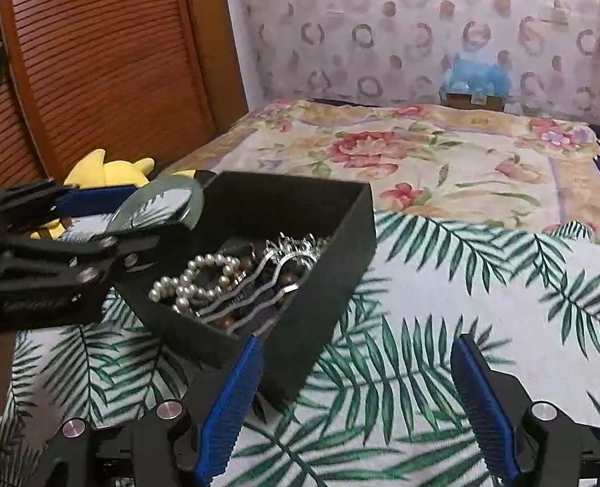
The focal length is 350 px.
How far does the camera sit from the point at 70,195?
185 millimetres

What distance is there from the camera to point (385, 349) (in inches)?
7.33

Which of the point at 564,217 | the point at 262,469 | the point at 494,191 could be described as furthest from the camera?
the point at 494,191

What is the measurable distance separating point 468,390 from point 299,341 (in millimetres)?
92

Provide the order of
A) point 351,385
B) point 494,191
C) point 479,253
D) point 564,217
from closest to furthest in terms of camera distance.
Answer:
point 351,385 < point 479,253 < point 564,217 < point 494,191

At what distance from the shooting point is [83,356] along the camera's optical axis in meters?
0.23

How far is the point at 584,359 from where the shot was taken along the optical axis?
14.0 centimetres

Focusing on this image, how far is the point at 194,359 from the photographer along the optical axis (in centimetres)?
21.0

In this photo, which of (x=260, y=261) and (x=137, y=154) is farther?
(x=137, y=154)

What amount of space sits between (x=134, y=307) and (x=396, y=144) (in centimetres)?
99.5

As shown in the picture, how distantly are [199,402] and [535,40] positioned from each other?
80.29 inches

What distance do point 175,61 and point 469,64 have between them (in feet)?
4.82

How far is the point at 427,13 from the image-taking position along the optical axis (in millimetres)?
1510

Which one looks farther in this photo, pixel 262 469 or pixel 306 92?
pixel 306 92

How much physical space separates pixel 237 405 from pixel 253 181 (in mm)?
195

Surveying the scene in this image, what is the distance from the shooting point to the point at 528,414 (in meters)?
0.06

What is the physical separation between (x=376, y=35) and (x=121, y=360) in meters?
2.02

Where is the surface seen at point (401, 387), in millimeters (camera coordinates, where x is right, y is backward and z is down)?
(51, -166, 75)

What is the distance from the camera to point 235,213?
288 millimetres

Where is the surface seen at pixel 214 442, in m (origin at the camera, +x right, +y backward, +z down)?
(-0.022, -0.071, 0.046)

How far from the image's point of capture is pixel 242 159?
108.5 centimetres

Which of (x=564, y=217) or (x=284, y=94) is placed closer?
(x=564, y=217)

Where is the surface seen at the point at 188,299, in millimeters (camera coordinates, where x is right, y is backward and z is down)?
(-73, -219, 36)
